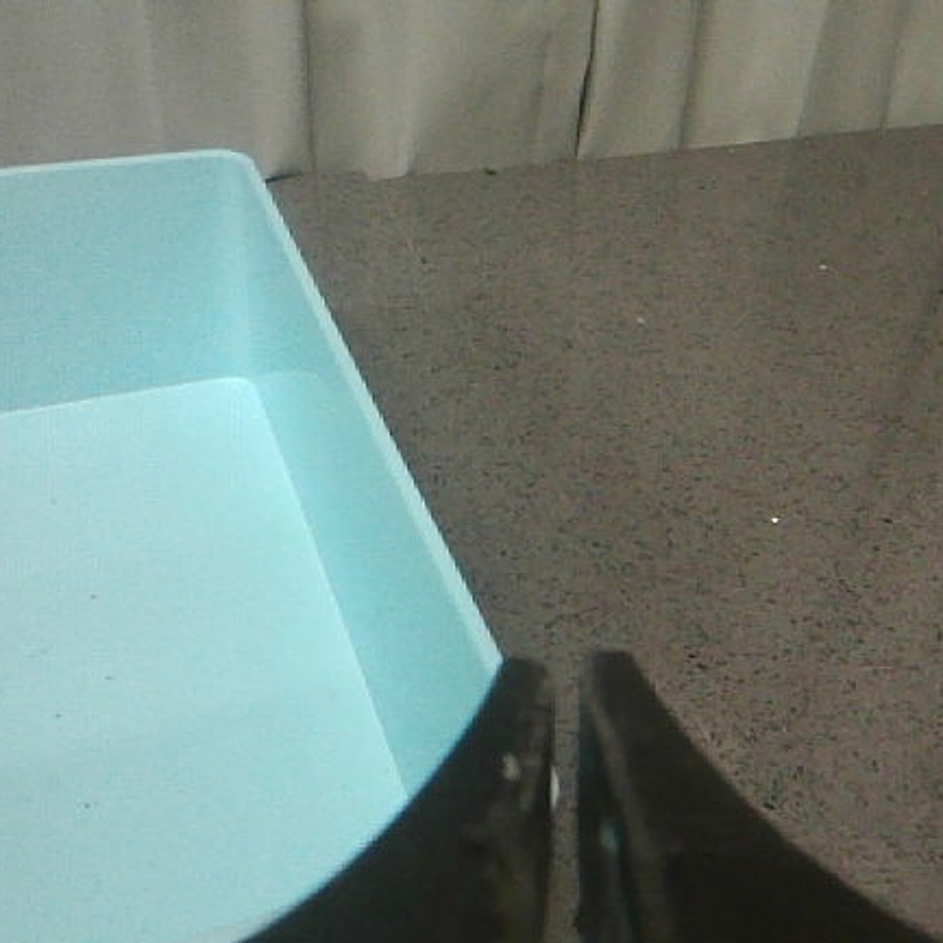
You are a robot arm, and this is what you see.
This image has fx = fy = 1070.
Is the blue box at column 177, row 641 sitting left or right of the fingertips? I'm going with left.
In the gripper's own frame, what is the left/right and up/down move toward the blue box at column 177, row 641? It's 12.5 cm left and 10.5 cm down.
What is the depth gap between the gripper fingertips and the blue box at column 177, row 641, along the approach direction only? 22.2 cm.
